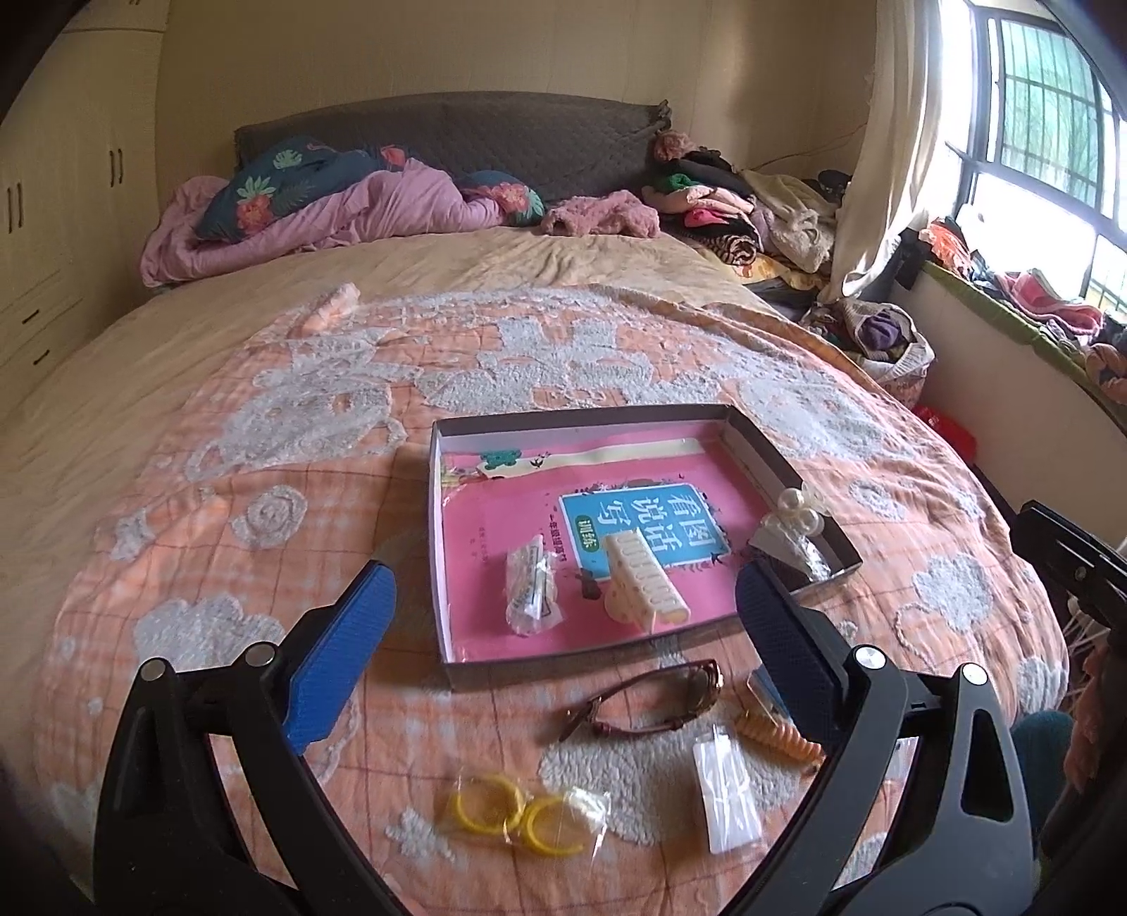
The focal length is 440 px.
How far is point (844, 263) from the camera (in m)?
1.36
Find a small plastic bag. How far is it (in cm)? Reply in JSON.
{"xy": [534, 611], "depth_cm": 24.1}
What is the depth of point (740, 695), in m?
0.23
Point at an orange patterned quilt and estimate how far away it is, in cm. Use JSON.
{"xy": [287, 472], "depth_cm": 32.4}
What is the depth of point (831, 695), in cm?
5.8
